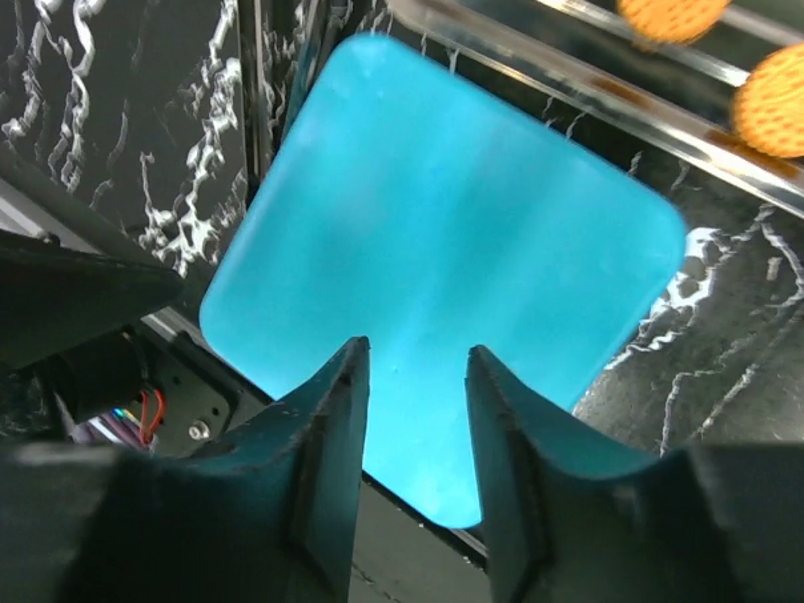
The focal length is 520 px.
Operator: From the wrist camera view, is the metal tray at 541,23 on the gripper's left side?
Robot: nope
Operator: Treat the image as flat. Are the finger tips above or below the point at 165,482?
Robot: above
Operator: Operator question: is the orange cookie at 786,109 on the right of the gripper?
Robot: yep
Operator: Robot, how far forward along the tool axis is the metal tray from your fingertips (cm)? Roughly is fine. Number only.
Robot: 20
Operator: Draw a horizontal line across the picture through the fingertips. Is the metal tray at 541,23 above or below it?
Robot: above
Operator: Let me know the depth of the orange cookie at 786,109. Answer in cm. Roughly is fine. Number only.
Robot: 23
